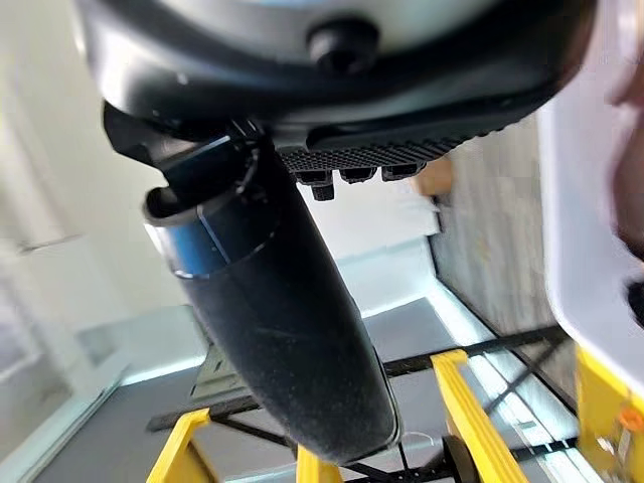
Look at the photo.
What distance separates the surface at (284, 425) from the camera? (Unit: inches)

~2.8 inches

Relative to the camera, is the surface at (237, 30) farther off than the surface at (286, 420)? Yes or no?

No

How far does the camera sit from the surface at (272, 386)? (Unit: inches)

~2.6 inches

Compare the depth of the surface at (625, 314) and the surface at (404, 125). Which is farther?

The surface at (625, 314)

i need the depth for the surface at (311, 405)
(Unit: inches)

~2.7 inches

